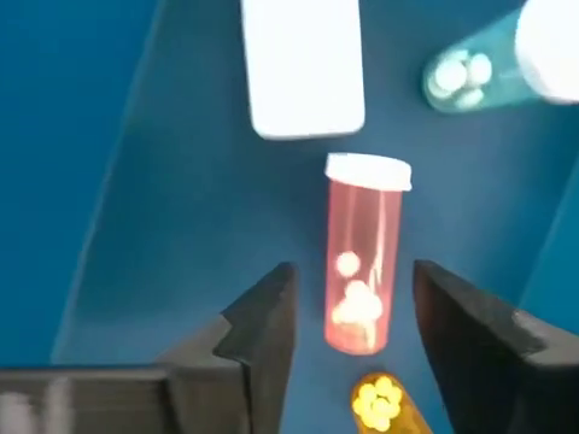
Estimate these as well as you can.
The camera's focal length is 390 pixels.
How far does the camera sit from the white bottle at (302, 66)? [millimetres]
Approximately 114 mm
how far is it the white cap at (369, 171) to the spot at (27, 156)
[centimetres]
Approximately 8.5 cm
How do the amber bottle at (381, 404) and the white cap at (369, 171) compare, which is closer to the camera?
The white cap
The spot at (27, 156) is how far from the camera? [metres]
Approximately 0.097 m
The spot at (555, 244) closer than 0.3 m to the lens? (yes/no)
Yes
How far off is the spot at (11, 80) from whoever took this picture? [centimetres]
Approximately 8.6 cm
